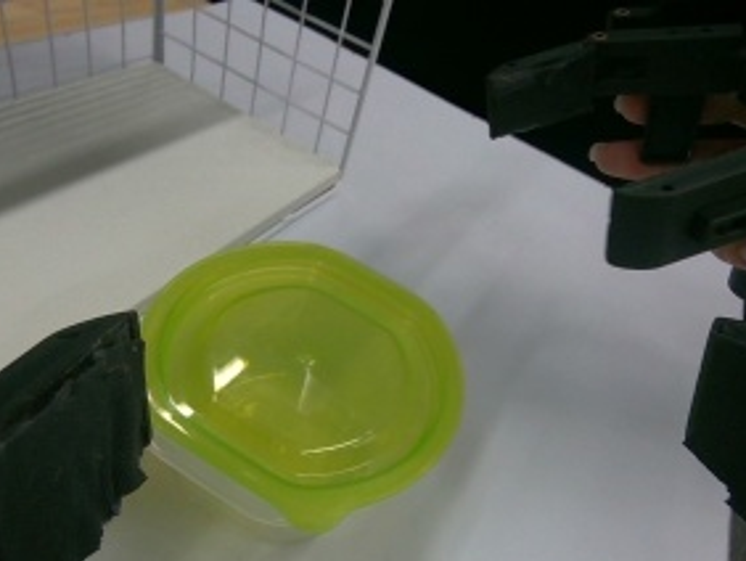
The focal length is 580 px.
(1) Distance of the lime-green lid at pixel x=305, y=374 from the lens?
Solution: around 19.0 cm
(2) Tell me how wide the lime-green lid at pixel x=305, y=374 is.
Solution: around 10.1 cm
